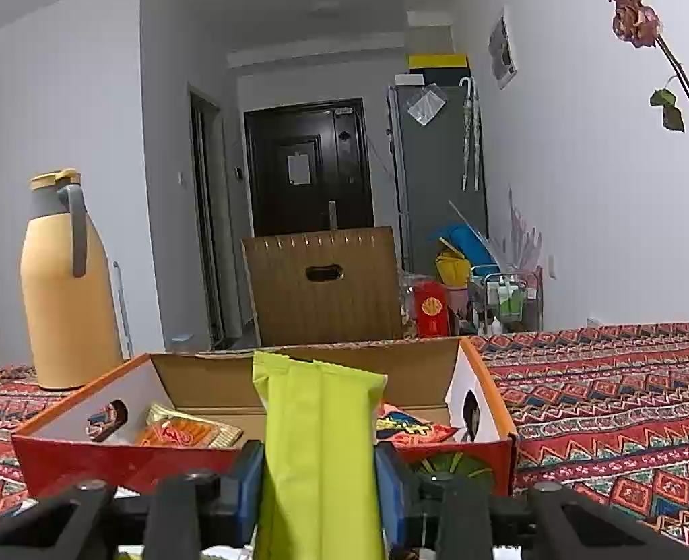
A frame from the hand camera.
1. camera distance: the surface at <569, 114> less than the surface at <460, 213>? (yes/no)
yes
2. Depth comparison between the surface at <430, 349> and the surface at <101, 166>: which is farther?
surface at <101, 166>
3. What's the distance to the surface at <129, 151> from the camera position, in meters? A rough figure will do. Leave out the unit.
2.7
